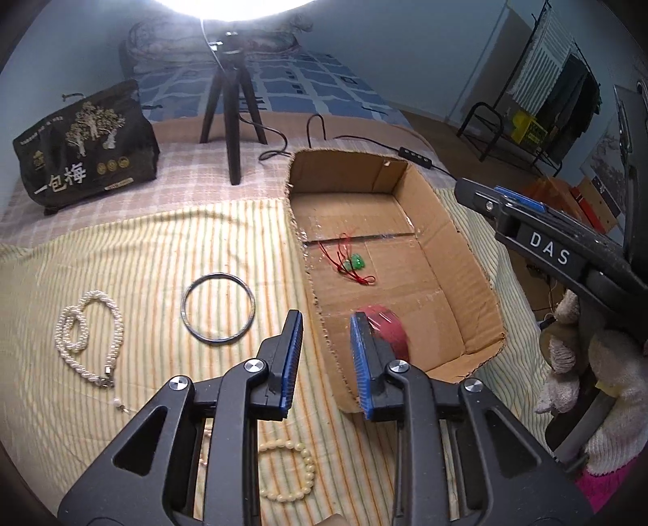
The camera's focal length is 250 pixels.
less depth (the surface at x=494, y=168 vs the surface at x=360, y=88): the surface at x=360, y=88
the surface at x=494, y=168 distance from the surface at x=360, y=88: 132.8 centimeters
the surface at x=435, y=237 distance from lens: 27.9 centimeters
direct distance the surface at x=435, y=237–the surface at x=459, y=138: 183.3 centimeters
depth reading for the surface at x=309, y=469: 14.4 centimeters
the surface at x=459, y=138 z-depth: 158.7 centimeters
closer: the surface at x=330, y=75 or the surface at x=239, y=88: the surface at x=239, y=88
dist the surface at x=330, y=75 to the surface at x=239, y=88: 70.5 centimeters
